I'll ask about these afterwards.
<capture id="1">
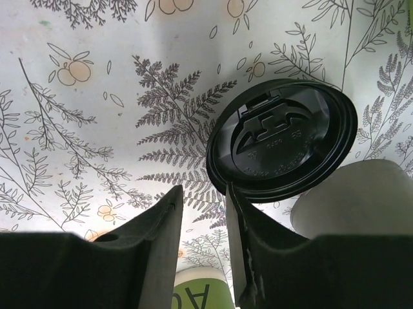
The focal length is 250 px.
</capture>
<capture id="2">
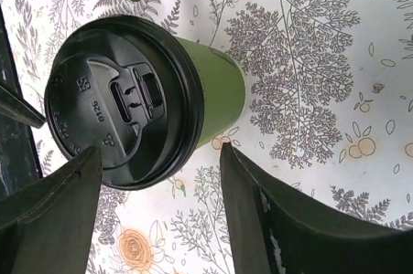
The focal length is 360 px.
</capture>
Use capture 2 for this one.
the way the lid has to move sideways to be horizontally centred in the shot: right.
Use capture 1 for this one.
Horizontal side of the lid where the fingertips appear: left
